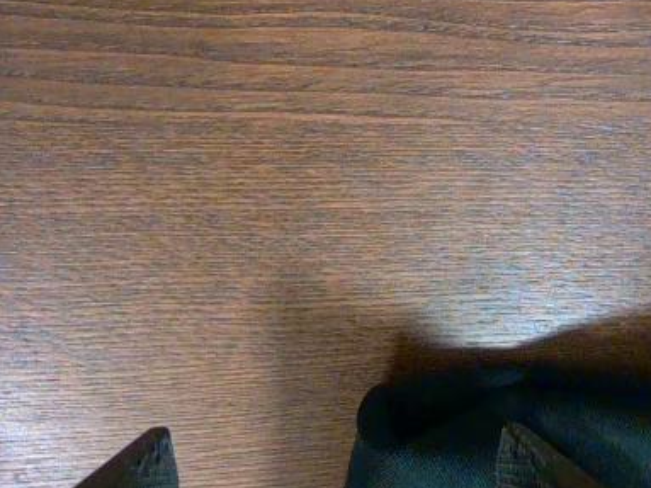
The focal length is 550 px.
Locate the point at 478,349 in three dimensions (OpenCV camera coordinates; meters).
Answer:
(0.049, 0.034, 0.175)

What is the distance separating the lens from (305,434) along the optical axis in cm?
17.9

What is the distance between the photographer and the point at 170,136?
14.8 centimetres

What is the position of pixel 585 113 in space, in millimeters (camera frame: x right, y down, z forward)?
(74, -37, 154)

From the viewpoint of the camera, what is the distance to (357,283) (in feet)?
0.540

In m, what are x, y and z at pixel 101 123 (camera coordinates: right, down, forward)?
(-0.058, -0.031, 0.145)

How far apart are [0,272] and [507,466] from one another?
14.0 cm

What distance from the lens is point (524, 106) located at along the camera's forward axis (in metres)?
0.152

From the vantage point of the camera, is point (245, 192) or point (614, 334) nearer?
point (245, 192)

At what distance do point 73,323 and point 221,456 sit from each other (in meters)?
0.063

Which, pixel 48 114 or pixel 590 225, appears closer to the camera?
pixel 48 114

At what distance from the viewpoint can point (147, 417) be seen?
0.173 m

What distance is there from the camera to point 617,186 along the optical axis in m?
0.162

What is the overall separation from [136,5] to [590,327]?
0.162 metres

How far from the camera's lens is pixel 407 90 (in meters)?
0.149

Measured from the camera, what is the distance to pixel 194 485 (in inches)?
7.16

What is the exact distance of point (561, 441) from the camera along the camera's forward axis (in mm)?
180

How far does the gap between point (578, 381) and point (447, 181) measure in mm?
86

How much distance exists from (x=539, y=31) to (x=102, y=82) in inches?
4.52

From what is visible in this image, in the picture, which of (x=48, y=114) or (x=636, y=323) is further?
(x=636, y=323)
